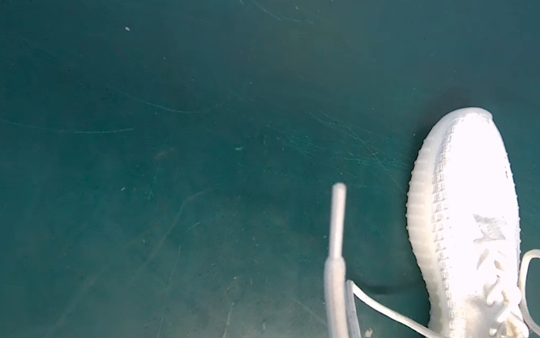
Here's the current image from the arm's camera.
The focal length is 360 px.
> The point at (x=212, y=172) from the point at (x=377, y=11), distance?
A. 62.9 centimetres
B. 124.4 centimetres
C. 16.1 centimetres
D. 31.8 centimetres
C
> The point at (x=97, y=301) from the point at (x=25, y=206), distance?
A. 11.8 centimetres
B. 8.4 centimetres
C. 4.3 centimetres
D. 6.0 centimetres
D
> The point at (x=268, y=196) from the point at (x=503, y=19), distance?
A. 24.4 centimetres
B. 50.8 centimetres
A
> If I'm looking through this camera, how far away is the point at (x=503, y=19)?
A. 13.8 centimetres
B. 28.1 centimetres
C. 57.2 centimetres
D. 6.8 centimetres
B
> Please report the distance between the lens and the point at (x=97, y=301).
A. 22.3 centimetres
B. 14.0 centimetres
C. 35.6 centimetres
A
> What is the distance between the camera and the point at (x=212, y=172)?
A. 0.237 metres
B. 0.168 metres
A
